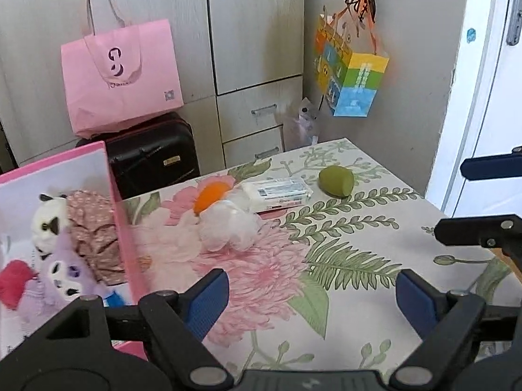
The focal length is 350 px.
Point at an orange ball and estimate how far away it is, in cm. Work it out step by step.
Location: (215, 190)
Edge pixels: (193, 206), (226, 183)
Apparent size = √((226 - 193)² + (206 - 183)²) = 40 px
Physical size ≈ 5.1 cm
Depth = focal length × physical size / apparent size = 350 × 5.1 / 40 = 44.6 cm
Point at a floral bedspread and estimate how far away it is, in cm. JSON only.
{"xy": [311, 292], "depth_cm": 35.3}
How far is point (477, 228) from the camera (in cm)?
18.0
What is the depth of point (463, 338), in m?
0.071
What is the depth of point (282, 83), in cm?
123.6
